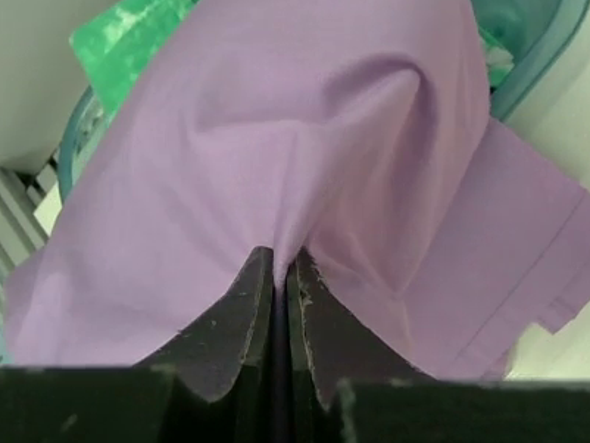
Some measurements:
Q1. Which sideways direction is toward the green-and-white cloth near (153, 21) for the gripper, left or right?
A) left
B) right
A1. A) left

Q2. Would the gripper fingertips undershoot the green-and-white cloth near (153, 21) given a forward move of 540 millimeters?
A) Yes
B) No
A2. B) No

